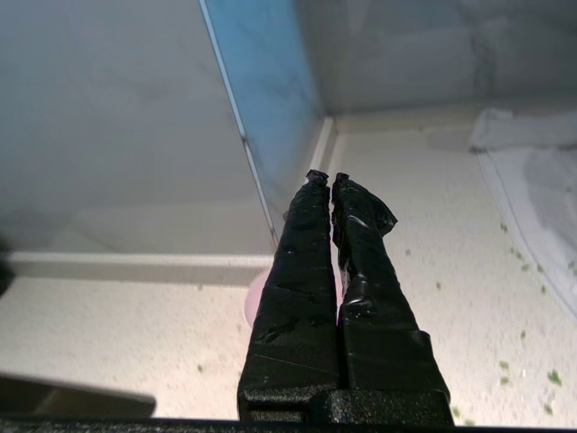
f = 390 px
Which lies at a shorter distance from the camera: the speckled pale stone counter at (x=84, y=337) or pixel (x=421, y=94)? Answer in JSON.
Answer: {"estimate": "speckled pale stone counter at (x=84, y=337)"}
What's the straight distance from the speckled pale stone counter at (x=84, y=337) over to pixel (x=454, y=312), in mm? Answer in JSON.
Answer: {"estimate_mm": 457}
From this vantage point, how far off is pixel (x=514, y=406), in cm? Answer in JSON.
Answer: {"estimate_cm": 34.8}
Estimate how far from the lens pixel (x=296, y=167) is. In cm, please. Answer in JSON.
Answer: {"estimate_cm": 57.3}
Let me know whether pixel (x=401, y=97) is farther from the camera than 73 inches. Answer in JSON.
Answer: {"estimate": false}
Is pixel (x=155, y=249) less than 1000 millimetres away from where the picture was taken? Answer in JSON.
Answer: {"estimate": true}
